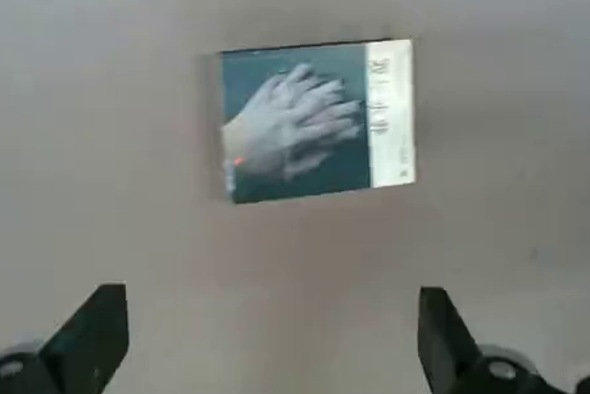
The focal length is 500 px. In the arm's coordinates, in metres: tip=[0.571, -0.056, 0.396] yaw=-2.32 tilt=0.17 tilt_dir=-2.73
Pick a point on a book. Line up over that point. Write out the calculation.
Book: pixel (318, 118)
Going straight down, the gripper lands at: (243, 113)
Error right in the image ≈ 0.080 m
Error up in the image ≈ -0.010 m
Image right, in the arm's axes = (cos(yaw), sin(yaw)) = (cos(-2.32), sin(-2.32)) = (-0.681, -0.732)
Image up, in the arm's axes = (-sin(yaw), cos(yaw)) = (0.732, -0.681)
Move = error right × image right + error up × image up = 0.080 × (-0.681, -0.732) + (-0.010) × (0.732, -0.681) = (-0.062, -0.052) m
New position = tip + move = (0.571, -0.056) + (-0.062, -0.052) = (0.509, -0.108) m
Distance to move = √((-0.062)² + (-0.052)²) = 0.081 m
Lined up to begin with (within 0.02 m)? 0.081 ≥ 0.02, so no
